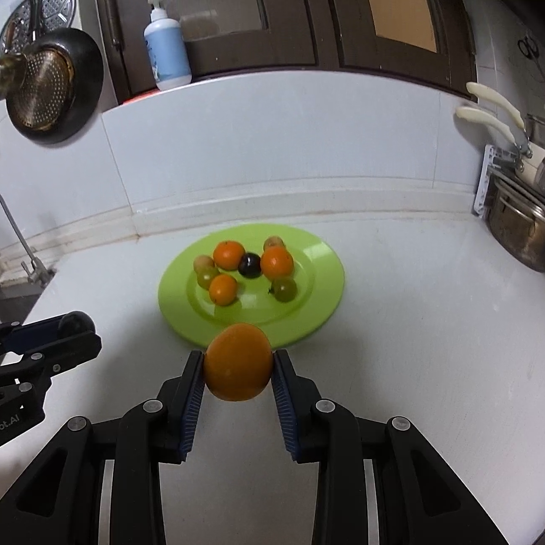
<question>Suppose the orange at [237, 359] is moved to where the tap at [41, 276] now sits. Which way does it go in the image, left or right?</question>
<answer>left</answer>
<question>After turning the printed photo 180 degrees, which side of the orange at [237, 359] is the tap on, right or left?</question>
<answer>right</answer>
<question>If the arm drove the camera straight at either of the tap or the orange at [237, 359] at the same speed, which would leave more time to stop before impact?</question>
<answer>the tap</answer>
